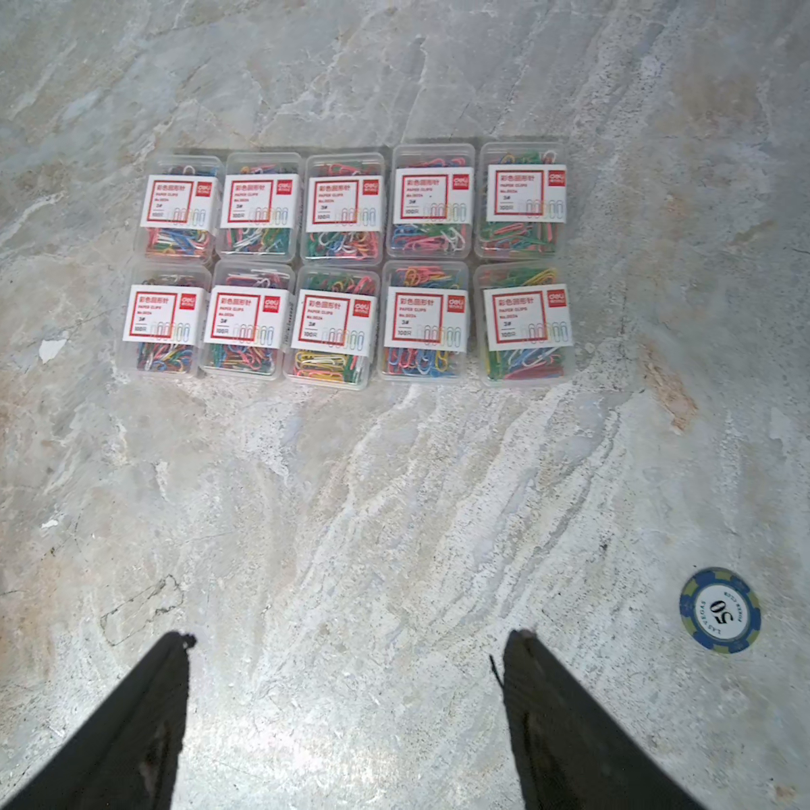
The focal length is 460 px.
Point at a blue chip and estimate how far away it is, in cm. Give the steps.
Position in the image: (719, 609)
Edges: (688, 630), (751, 591)
Size in the image = sqrt((751 - 688)**2 + (630 - 591)**2) = 74 px
True size ~ 4.0 cm
Depth = focal length * true size / size in the image = 460 * 4.0 / 74 = 24.9 cm
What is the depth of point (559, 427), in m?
0.278
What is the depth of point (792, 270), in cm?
27.9
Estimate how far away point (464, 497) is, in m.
0.277
